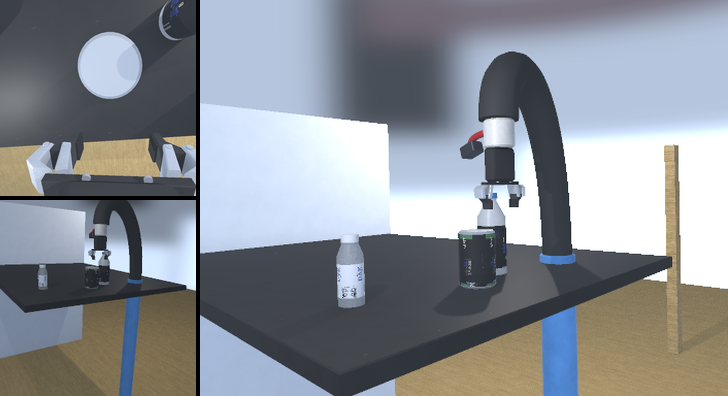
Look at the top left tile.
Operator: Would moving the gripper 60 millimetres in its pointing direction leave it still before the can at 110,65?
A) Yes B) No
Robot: B
